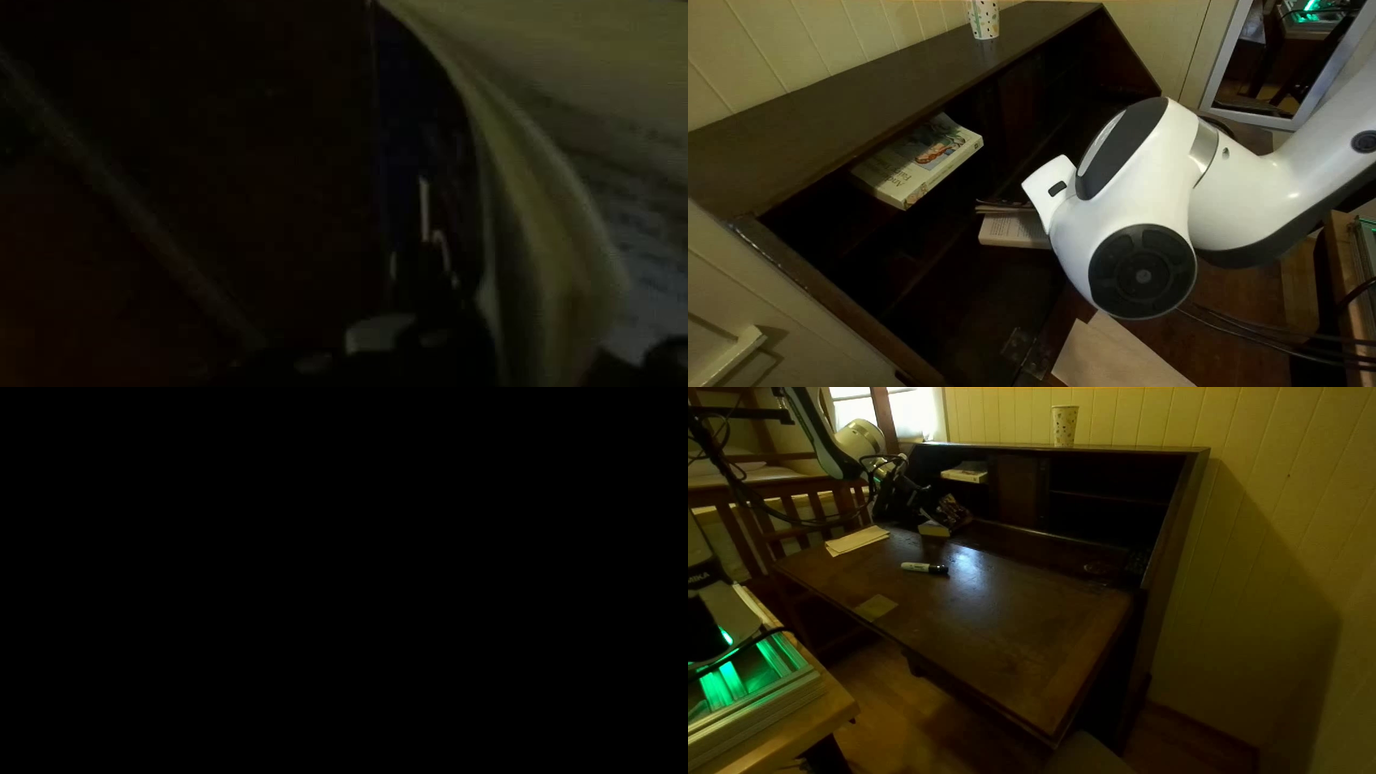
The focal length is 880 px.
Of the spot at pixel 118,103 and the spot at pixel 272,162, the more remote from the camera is the spot at pixel 118,103.
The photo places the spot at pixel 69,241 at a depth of 15.0 inches.
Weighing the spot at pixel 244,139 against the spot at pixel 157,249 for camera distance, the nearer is the spot at pixel 244,139.
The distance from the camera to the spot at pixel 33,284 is 14.2 inches.
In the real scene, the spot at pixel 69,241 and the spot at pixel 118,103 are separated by 2.7 inches, point to point.
